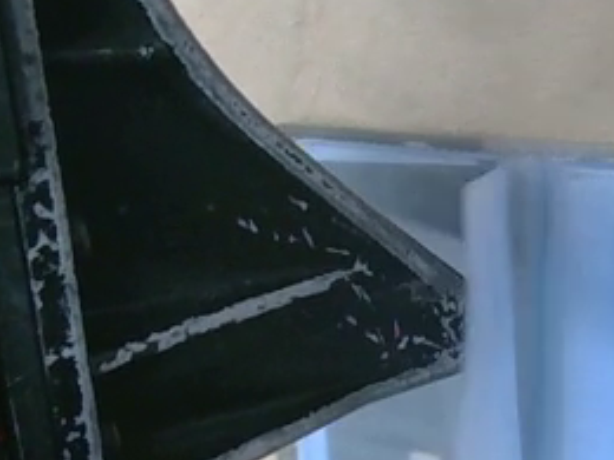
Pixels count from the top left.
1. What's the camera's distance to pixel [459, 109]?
roughly 23.3 cm
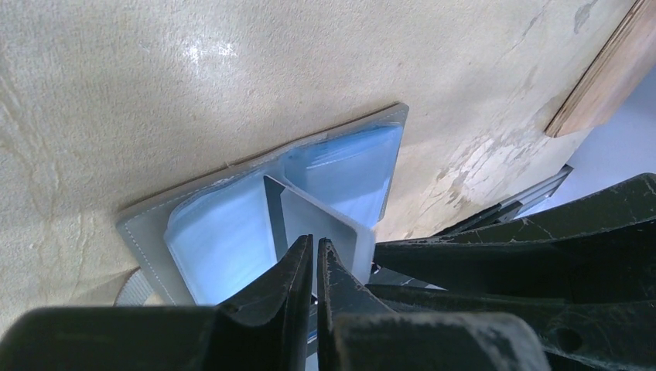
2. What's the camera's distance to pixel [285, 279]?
roughly 9.3 cm
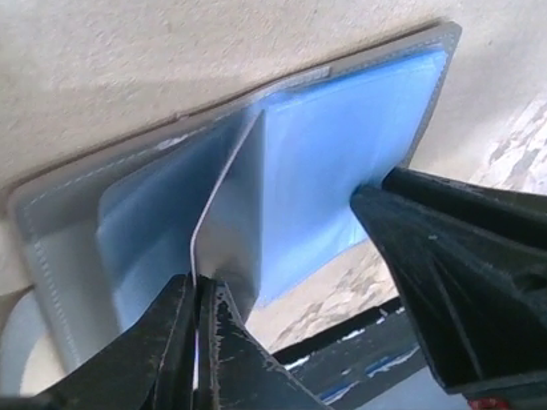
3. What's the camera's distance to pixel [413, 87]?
roughly 20.7 cm
